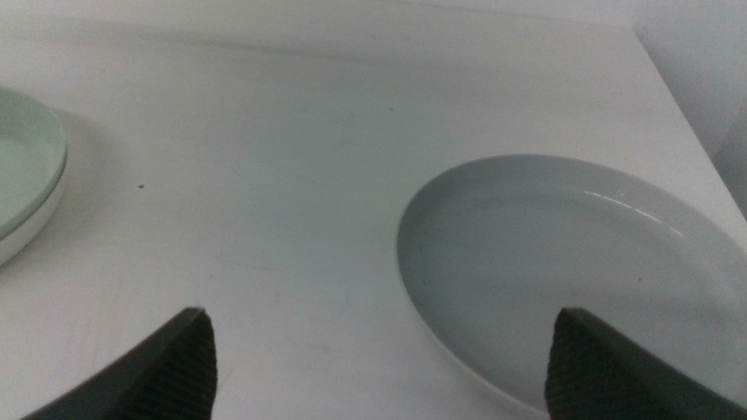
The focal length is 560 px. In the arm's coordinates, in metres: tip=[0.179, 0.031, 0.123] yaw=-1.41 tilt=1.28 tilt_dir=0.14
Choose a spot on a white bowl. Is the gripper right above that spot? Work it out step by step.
White bowl: at (3, 251)
Going straight down, the gripper lands: below the picture
Error right in the picture ~ -0.180 m
Error up in the picture ~ 0.135 m
Picture right, in the arm's axes = (cos(yaw), sin(yaw)) = (cos(-1.41), sin(-1.41)) = (0.160, -0.987)
Picture up, in the arm's axes = (-sin(yaw), cos(yaw)) = (0.987, 0.160)
Move = error right * picture right + error up * picture up = -0.180 * (0.160, -0.987) + 0.135 * (0.987, 0.160) = (0.104, 0.199) m
Goal = tip + move = (0.179, 0.031) + (0.104, 0.199) = (0.283, 0.230) m
Length of the move = sqrt(0.104**2 + 0.199**2) = 0.225 m
Lined up (within 0.02 m)? 0.225 >= 0.02, so no
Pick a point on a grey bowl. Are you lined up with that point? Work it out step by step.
Grey bowl: at (581, 264)
Going straight down, the gripper lands: below the picture
Error right in the picture ~ 0.121 m
Error up in the picture ~ 0.148 m
Picture right, in the arm's axes = (cos(yaw), sin(yaw)) = (cos(-1.41), sin(-1.41)) = (0.160, -0.987)
Picture up, in the arm's axes = (-sin(yaw), cos(yaw)) = (0.987, 0.160)
Move = error right * picture right + error up * picture up = 0.121 * (0.160, -0.987) + 0.148 * (0.987, 0.160) = (0.165, -0.096) m
Goal = tip + move = (0.179, 0.031) + (0.165, -0.096) = (0.344, -0.065) m
Length of the move = sqrt(0.165**2 + (-0.096)**2) = 0.191 m
Lined up (within 0.02 m)? 0.191 >= 0.02, so no
